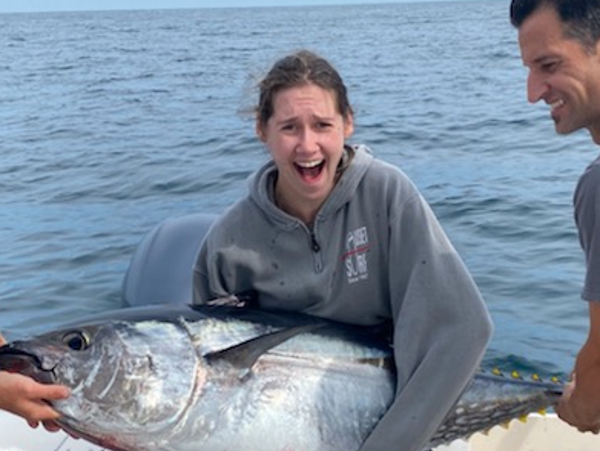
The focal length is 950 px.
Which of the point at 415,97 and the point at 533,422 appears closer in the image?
the point at 533,422

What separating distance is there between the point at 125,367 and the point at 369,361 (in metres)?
0.72

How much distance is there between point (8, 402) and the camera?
2.31m

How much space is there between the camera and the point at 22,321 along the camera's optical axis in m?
7.46

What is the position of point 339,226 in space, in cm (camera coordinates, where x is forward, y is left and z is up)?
(274, -12, 0)

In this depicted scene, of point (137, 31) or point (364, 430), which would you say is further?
point (137, 31)

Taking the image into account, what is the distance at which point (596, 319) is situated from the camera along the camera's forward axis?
2036mm

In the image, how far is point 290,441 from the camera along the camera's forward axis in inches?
102

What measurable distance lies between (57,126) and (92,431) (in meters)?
15.3

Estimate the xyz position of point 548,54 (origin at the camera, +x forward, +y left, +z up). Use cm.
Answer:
(217, -57, 39)

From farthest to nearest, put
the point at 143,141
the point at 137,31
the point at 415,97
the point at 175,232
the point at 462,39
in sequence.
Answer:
the point at 137,31 > the point at 462,39 > the point at 415,97 > the point at 143,141 > the point at 175,232

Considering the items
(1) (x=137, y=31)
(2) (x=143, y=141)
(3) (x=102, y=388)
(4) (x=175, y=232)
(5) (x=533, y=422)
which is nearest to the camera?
(3) (x=102, y=388)

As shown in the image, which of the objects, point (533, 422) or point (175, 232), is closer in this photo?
point (533, 422)

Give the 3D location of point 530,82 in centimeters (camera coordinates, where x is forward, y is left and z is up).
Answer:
(223, -55, 34)

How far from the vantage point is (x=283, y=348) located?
8.76ft

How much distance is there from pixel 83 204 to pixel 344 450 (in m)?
9.15

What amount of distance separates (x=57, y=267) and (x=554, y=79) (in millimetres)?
7275

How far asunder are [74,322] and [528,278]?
602cm

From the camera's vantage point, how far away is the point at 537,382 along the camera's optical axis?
9.39ft

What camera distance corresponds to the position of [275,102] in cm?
273

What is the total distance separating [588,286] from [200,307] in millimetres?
1116

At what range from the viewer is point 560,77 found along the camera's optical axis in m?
2.17

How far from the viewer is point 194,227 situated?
526cm
